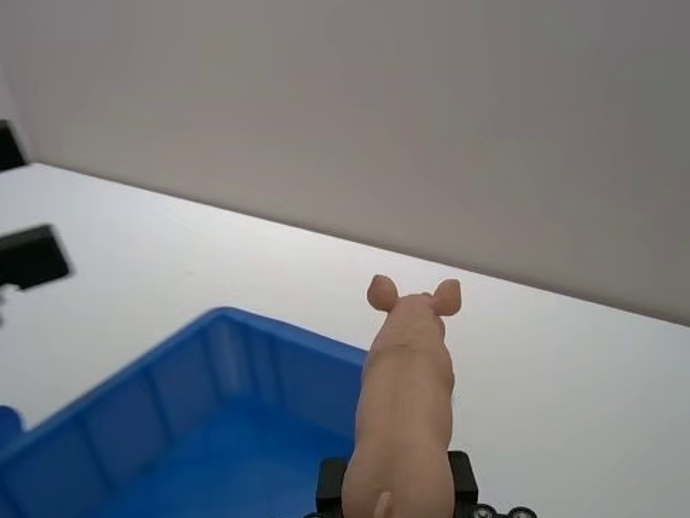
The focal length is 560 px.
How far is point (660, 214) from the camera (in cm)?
44.7
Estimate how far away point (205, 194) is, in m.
0.686
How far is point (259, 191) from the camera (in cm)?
64.3
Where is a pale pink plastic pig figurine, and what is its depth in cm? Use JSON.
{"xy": [403, 389], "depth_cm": 16.2}
